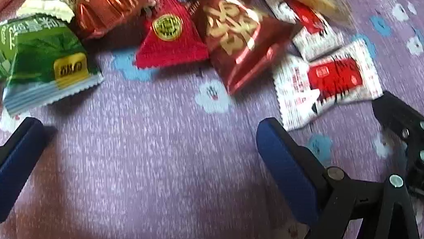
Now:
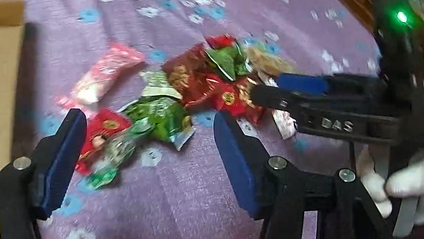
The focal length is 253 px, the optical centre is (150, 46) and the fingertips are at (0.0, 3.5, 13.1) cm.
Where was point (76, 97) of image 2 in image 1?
out of view
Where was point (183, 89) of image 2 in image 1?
[83, 5]
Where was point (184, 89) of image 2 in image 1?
[84, 5]
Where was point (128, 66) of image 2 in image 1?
out of view
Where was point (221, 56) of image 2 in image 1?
out of view
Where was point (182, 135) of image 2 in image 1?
[49, 87]
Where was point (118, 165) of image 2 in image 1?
out of view
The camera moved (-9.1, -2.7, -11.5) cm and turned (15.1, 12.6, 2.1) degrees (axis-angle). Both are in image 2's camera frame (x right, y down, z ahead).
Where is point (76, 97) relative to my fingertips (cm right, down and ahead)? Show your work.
Match in image 1: out of view, so can't triangulate
Estimated depth ≈ 21.9 cm
Right of the camera ≈ -6.7 cm
Down from the camera ≈ 4.6 cm
Offset = (right, down, depth) - fingertips = (-6.7, 4.6, 21.9) - (0.0, 3.5, 13.1) = (-6.7, 1.1, 8.8) cm
Between the fingers? no
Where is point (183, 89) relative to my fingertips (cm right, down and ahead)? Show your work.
Match in image 1: (83, 5)
Lens distortion: small
Corrected for the turn = (83, 5) rotated by (-15.1, -12.6, -2.1) degrees = (19, 76)
Parallax in x = 19 - 183 = -164 px
Pixels from centre = 19 - 150 = -131 px
Depth = (focal length × move right - pixels from centre × move ahead) / parallax = (253 × (-9.1) - (-131) × (-11.5)) / (-164) = (-2302.3 - 1506.5) / (-164) = -3808.8 / (-164) = 23.2 cm
Right of the camera = (x - centre x) × depth / focal length = (183 - 150) × 23.2 / 253 = 3.0 cm
Down from the camera = (y - centre y) × depth / focal length = (89 - 46) × 23.2 / 253 = 3.9 cm
Offset = (right, down, depth) - fingertips = (3.0, 3.9, 23.2) - (0.0, 3.5, 13.1) = (3.0, 0.4, 10.1) cm
Between the fingers? no
